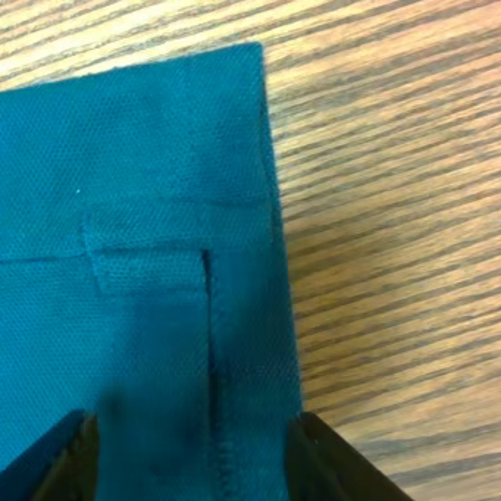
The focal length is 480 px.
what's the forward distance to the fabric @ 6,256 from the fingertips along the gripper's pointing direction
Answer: It's 29 mm.
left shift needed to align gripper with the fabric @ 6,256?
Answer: Yes
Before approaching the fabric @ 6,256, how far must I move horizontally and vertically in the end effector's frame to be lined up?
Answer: You'd move 43 mm to the left and 26 mm up.
